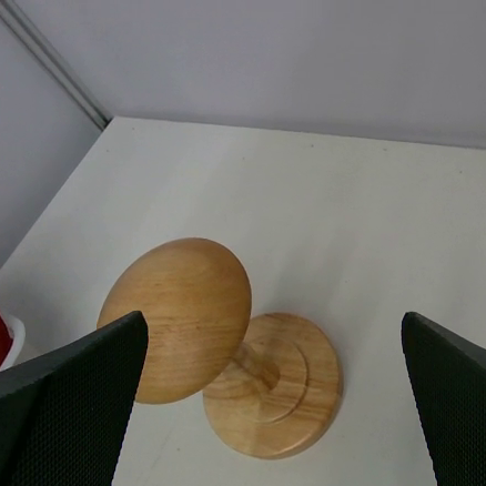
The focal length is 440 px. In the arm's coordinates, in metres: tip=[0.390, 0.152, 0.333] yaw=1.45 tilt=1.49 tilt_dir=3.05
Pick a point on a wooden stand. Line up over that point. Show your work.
Wooden stand: pixel (267, 371)
Spot straight below the gripper: (394, 467)
Gap right in the image: about -0.105 m
Gap up in the image: about 0.089 m
Image right, in the arm's axes = (cos(yaw), sin(yaw)) = (cos(1.45), sin(1.45)) = (0.121, 0.993)
Image up, in the arm's axes = (-sin(yaw), cos(yaw)) = (-0.993, 0.121)
Move = gap right * image right + gap up * image up = -0.105 * (0.121, 0.993) + 0.089 * (-0.993, 0.121) = (-0.101, -0.093) m
New position = tip + move = (0.390, 0.152) + (-0.101, -0.093) = (0.289, 0.059) m
Distance to move = sqrt((-0.101)^2 + (-0.093)^2) = 0.137 m
Lined up already (within 0.02 m)? 0.137 >= 0.02, so no
